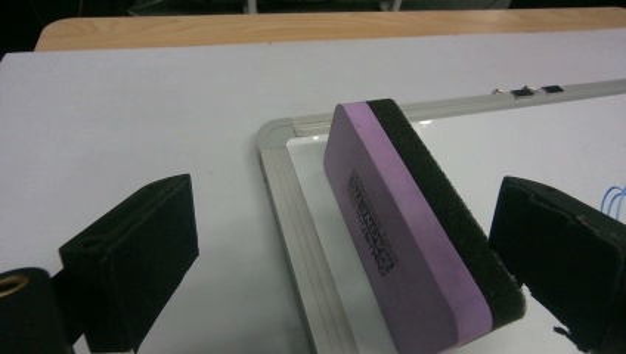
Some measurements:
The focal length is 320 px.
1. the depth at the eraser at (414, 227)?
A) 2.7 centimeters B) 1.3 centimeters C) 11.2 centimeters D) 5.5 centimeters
C) 11.2 centimeters
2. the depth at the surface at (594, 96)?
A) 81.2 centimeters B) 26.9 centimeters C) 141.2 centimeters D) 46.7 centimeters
B) 26.9 centimeters
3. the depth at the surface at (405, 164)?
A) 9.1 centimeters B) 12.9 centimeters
B) 12.9 centimeters
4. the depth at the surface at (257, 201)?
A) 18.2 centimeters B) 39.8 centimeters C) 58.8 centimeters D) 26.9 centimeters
A) 18.2 centimeters
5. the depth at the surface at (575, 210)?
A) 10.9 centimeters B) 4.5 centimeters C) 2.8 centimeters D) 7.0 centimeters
D) 7.0 centimeters
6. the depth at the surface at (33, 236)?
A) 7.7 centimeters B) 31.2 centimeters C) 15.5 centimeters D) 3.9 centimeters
C) 15.5 centimeters
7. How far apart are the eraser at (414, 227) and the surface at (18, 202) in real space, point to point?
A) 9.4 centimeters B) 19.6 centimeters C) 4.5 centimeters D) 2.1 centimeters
B) 19.6 centimeters
